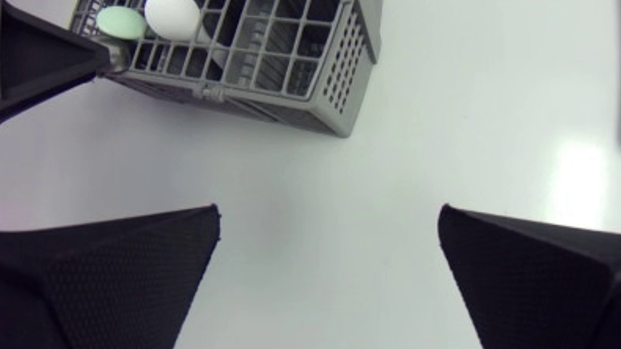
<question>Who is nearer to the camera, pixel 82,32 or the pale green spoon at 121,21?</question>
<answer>the pale green spoon at 121,21</answer>
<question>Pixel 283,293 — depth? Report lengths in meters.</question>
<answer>roughly 0.285 m</answer>
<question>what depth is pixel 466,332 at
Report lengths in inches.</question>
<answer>roughly 9.6 in</answer>
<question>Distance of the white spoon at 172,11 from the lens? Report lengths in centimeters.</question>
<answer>roughly 16.5 cm</answer>
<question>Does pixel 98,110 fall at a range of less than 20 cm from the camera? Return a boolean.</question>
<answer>false</answer>
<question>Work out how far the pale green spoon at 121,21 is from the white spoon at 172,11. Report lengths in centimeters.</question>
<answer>roughly 4.6 cm</answer>
